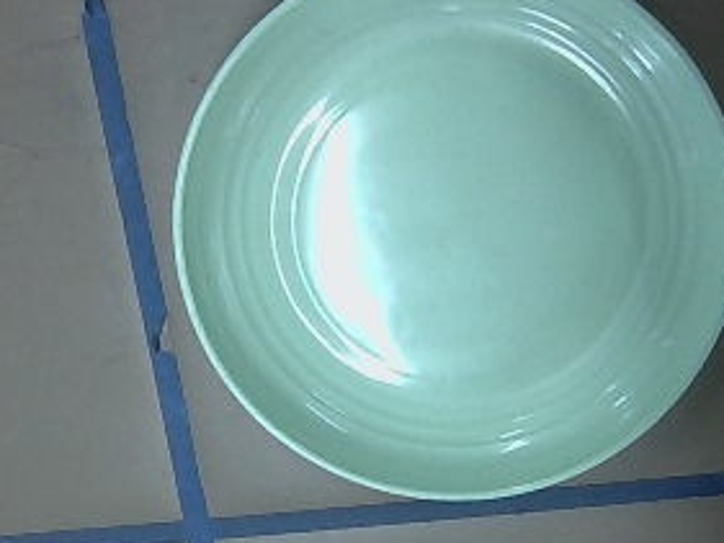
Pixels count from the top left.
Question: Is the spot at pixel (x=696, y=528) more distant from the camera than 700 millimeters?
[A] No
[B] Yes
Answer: [A] No

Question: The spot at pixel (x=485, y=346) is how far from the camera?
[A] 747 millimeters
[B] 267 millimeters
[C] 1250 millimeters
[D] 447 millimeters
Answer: [D] 447 millimeters

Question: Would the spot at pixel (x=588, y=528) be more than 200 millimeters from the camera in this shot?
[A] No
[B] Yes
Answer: [B] Yes

